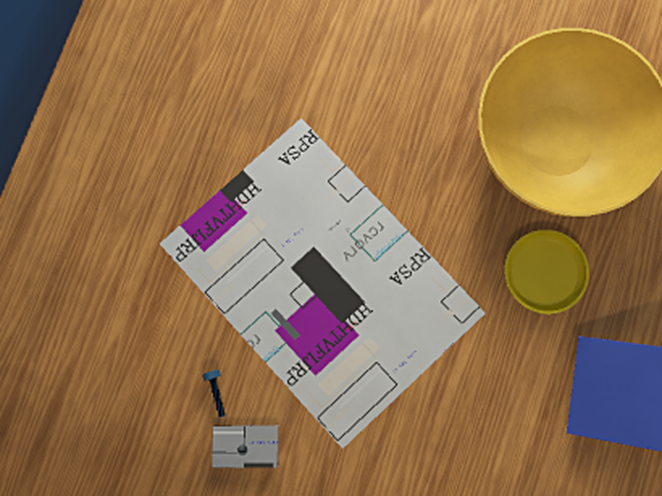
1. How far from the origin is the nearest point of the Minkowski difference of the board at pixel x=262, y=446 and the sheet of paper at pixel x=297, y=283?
3 cm
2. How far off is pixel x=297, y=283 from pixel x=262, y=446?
18 cm
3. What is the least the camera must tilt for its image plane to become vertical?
82°
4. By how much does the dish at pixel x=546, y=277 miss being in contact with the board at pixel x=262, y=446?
28 cm
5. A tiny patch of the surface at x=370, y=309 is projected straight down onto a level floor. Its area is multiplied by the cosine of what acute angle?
0°
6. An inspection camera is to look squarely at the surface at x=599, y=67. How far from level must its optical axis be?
30°
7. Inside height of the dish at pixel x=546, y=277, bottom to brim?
1 cm
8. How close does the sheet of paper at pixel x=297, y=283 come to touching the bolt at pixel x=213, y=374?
4 cm
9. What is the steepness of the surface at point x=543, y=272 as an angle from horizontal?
0°
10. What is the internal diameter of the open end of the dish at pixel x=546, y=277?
8 cm
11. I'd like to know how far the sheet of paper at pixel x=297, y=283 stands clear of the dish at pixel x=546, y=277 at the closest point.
3 cm
